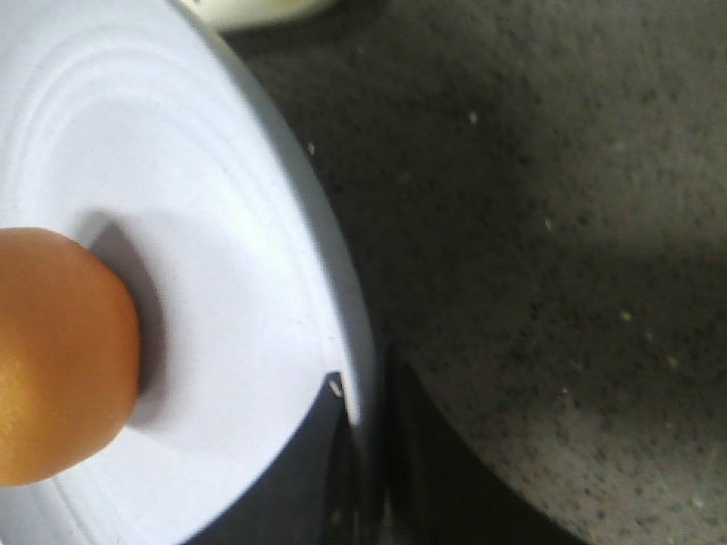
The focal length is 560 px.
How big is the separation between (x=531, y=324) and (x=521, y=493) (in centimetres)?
5.5

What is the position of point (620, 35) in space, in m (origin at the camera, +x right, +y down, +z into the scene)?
(0.077, -0.066, 0.166)

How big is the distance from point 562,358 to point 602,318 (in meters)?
0.017

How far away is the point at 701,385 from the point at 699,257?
3.6 cm

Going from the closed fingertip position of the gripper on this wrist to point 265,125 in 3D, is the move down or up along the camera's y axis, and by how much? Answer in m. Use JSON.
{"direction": "up", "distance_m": 0.054}

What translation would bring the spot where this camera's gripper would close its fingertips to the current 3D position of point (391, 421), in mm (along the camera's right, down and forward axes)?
(2, -5, -23)

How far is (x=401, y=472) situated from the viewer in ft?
0.251

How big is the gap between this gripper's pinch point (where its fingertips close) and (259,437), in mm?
44

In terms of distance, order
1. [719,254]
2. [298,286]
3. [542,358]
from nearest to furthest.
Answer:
[298,286] → [719,254] → [542,358]

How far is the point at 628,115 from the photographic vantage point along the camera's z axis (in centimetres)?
16.6

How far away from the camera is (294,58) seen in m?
0.222

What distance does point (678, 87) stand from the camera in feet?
0.524

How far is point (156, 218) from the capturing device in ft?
0.520

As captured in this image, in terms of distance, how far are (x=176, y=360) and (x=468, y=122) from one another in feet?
0.393

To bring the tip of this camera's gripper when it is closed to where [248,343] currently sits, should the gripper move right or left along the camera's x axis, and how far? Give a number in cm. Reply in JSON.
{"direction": "left", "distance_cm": 3.2}

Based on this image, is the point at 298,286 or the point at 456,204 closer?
the point at 298,286

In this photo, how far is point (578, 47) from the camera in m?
0.172

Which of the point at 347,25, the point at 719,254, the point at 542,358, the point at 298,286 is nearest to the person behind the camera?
the point at 298,286

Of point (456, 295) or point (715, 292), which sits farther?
point (456, 295)

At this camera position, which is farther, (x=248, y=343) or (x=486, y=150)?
(x=486, y=150)

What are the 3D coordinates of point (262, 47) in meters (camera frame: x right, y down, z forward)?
(-0.040, -0.087, 0.230)

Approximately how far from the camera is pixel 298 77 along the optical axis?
22.1 cm

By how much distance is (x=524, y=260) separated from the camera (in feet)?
0.589

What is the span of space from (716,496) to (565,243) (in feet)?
0.269

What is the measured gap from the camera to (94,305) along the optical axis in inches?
6.19

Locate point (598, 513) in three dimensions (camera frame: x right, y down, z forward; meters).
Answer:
(0.073, 0.078, 0.173)

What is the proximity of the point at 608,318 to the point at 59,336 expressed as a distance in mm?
154
